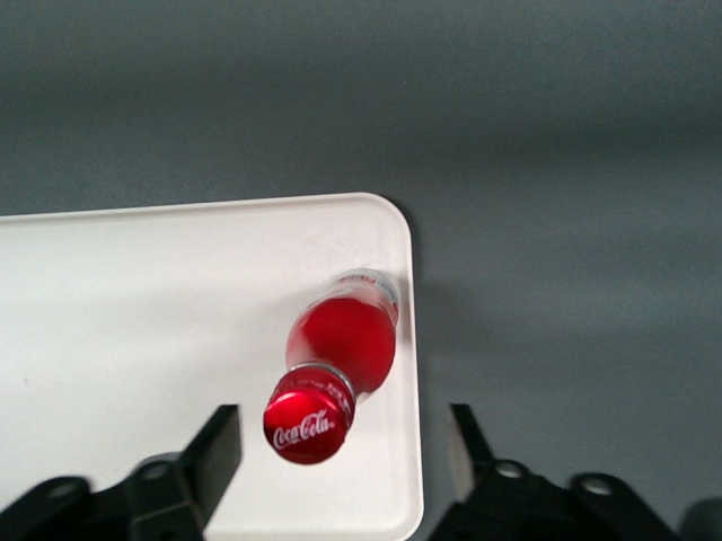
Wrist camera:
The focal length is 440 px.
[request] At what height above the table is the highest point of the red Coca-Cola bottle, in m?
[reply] 0.177
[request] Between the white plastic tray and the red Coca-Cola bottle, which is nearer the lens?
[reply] red Coca-Cola bottle
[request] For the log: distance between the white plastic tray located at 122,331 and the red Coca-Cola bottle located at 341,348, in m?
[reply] 0.223
